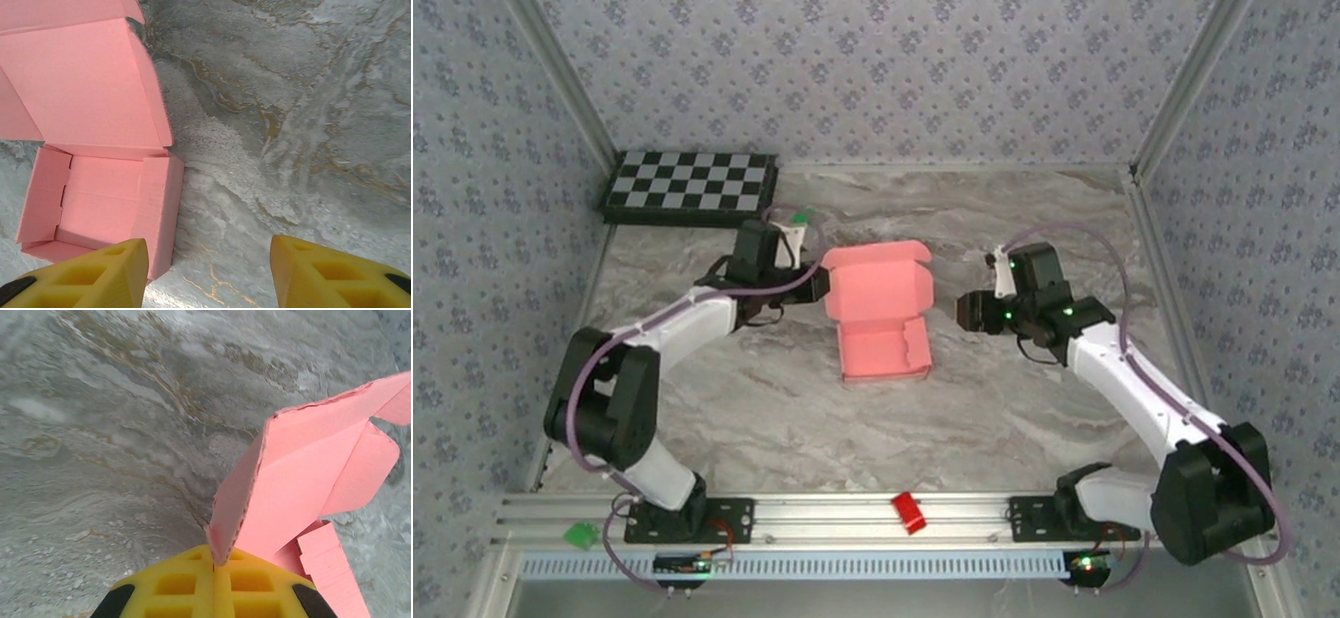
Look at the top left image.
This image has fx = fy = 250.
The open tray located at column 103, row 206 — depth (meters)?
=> 0.269 m
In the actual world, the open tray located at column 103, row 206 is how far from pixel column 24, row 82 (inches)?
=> 5.4 in
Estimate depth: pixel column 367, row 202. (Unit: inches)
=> 7.6 in
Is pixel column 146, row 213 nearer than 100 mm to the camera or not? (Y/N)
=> N
